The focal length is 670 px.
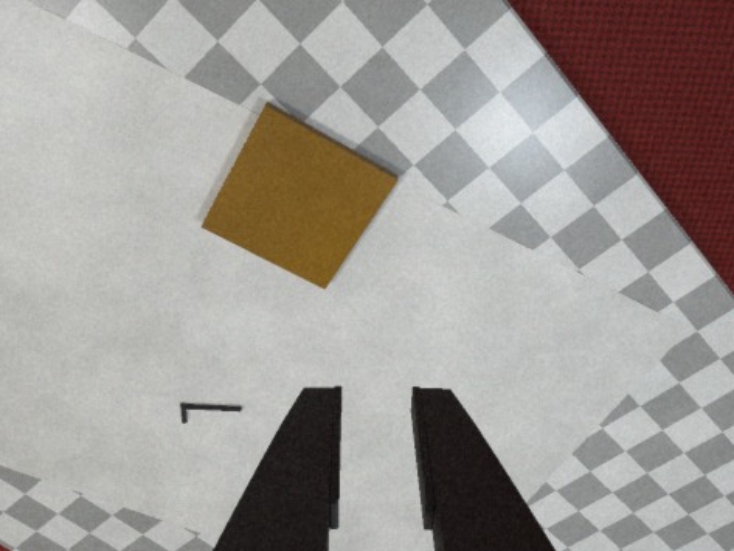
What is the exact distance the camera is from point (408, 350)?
18.30 inches

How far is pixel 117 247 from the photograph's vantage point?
1.385 ft

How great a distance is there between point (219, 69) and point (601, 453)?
388 mm

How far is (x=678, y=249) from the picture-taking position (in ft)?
1.404

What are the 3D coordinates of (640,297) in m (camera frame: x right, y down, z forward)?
(0.178, 0.014, 0.446)

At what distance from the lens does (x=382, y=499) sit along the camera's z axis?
0.538 m

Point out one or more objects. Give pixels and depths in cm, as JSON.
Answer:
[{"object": "tile", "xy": [298, 197], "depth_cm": 39.8}, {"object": "hex key", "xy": [205, 407], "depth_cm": 48.4}]

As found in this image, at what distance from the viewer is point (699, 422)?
501mm

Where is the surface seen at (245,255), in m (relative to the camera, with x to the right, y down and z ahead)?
(-0.077, -0.013, 0.426)

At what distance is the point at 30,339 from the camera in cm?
45.7

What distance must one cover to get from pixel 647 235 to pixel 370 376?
20.4 cm

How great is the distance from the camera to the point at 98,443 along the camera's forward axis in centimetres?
50.6

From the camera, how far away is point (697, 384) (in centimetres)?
48.3
